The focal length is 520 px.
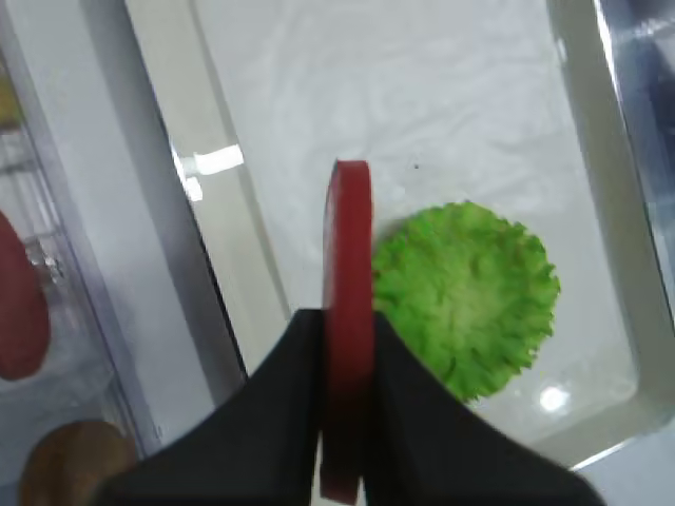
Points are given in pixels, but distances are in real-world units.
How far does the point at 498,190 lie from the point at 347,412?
9.55 inches

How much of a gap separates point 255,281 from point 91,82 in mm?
131

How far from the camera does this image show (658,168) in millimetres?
338

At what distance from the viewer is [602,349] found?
33.5cm

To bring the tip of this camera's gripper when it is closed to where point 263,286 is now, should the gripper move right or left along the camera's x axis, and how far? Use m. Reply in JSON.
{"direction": "left", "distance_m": 0.042}

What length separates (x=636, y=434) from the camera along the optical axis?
1.053 ft

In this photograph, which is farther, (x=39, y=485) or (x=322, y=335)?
(x=39, y=485)

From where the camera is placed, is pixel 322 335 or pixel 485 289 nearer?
pixel 322 335

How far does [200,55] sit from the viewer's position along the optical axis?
0.269 meters

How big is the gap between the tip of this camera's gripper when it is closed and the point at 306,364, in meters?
0.032

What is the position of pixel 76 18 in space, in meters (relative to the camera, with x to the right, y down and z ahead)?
(-0.130, -0.104, 0.258)

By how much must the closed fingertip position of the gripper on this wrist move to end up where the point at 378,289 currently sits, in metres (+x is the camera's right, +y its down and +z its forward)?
(0.020, 0.004, 0.154)

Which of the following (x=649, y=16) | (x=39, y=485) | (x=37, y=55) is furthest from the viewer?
(x=649, y=16)

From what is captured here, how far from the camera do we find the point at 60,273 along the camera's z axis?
26.2 centimetres

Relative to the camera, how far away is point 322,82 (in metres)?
0.285

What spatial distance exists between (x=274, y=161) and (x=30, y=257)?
0.130m

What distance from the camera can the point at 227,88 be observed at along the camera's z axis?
0.273 meters

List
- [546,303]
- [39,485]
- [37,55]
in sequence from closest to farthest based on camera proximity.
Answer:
[39,485]
[37,55]
[546,303]

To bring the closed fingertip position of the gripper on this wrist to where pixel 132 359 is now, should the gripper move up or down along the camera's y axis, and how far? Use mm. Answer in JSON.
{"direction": "down", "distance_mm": 41}

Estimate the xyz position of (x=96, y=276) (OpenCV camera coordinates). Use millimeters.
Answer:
(-124, 24, 266)

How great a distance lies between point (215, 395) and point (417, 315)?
4.65 inches

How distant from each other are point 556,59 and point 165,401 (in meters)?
0.298

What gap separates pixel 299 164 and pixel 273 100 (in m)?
0.037

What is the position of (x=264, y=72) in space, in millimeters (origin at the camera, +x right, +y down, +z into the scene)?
(-40, -84, 277)

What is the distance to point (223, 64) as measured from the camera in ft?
0.893

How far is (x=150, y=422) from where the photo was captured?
0.275 meters

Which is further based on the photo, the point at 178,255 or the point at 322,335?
the point at 178,255
